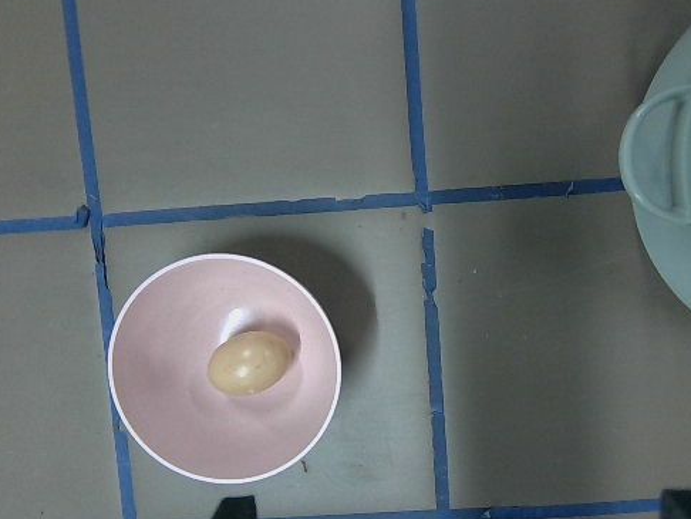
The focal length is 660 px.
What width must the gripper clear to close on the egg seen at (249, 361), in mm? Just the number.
52
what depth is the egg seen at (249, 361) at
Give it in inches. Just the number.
17.6
